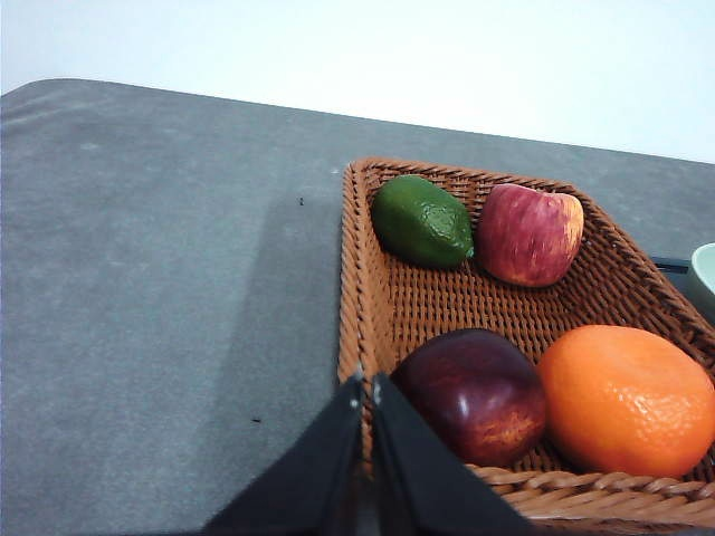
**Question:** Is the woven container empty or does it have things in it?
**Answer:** It has things in it.

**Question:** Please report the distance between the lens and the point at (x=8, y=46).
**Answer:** Depth: 64.5 centimeters.

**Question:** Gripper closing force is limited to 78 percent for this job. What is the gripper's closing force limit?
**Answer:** The closing force is limited to 78 percent.

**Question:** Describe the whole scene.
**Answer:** A brown woven basket sits on a grey surface and holds four fruit-like items: a green one, a red one, a dark red one and an orange one. Dark gripper fingers reach in at the bottom edge, and part of a pale green item shows at the right edge. The background is plain and white.

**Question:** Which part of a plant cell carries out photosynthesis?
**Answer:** The chloroplast

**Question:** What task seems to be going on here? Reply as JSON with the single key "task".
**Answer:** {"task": "picking up or placing fruit in a basket"}

